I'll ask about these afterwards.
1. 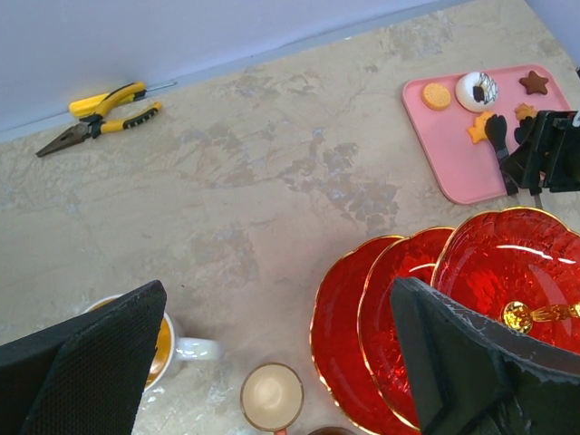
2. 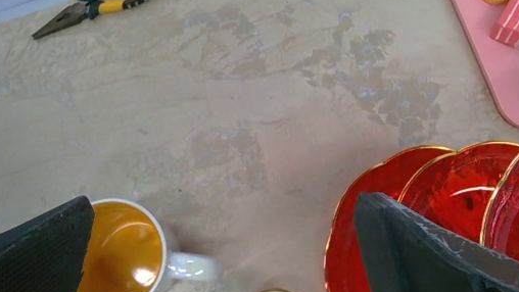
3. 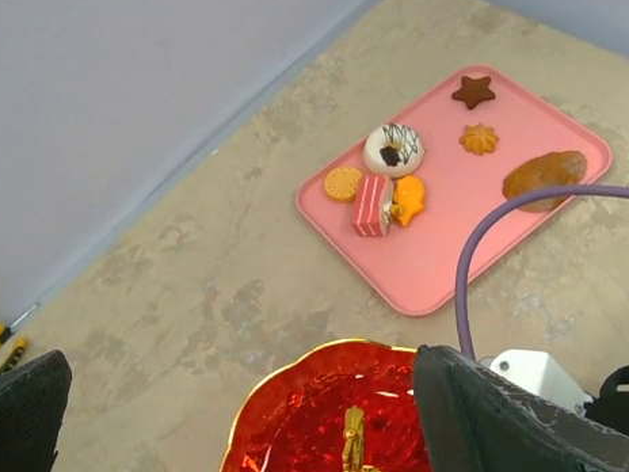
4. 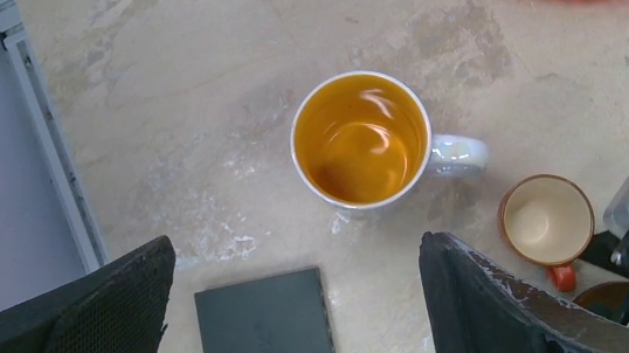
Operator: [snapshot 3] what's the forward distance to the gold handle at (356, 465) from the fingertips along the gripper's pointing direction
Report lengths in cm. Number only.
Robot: 5.2
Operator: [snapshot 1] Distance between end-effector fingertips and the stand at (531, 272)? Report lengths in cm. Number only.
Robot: 23.2
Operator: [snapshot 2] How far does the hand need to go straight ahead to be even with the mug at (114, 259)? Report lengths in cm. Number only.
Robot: 11.2
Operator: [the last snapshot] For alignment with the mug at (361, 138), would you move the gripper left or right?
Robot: right
